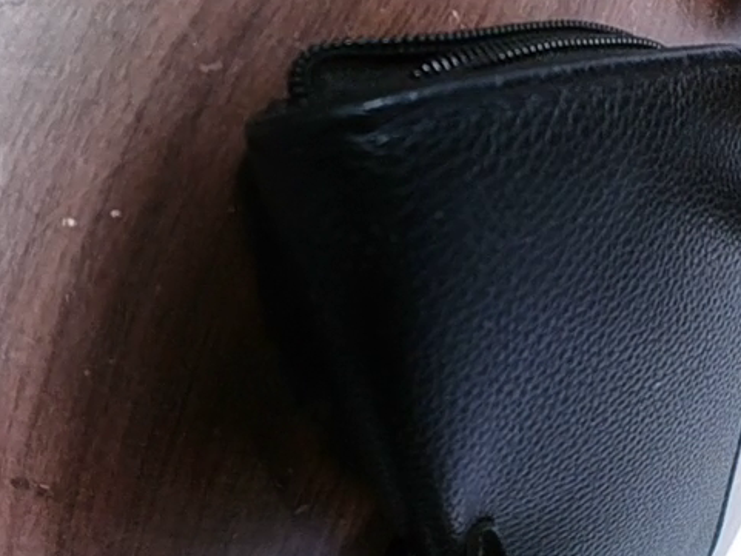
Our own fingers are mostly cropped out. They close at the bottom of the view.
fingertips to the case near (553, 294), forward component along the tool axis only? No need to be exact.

0.01m more.

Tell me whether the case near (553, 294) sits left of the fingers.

no

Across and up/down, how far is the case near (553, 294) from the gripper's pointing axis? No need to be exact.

Shift 0.02m right and 0.05m up.

